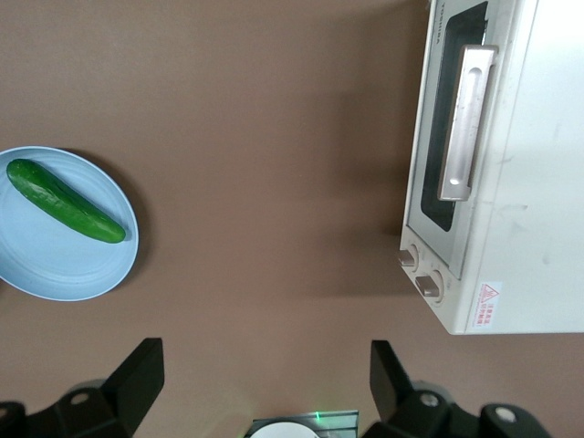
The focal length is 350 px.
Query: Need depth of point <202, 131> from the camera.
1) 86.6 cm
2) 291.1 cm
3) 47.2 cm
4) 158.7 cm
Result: 3) 47.2 cm
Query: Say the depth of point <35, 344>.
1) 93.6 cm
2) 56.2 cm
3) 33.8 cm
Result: 2) 56.2 cm
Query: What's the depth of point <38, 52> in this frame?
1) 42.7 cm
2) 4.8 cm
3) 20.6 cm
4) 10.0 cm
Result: 1) 42.7 cm
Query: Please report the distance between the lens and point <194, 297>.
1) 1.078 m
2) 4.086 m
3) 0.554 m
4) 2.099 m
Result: 3) 0.554 m
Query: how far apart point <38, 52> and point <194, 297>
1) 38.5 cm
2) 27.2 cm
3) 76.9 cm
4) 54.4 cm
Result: 1) 38.5 cm
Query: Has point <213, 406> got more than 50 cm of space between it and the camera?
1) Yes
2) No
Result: 1) Yes
